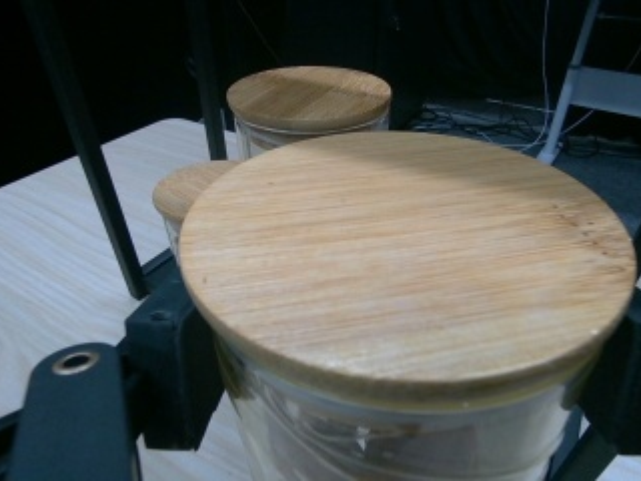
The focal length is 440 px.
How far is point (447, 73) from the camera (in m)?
2.111
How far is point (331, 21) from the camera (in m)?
1.527
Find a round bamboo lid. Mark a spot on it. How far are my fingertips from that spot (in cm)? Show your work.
Where the fingertips would meet: at (382, 265), depth ≈ 11.2 cm
Round bamboo lid: at (405, 263), depth ≈ 6.6 cm
Forward = object depth - fingertip depth = 6.6 - 11.2 = -4.6 cm
Right of the fingertips ≈ 0.0 cm
Down from the fingertips ≈ -0.3 cm
Distance = √(forward² + right² + down²) = √((-4.6)² + 0.0² + (-0.3)²) = 4.6 cm
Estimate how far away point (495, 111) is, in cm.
208.3
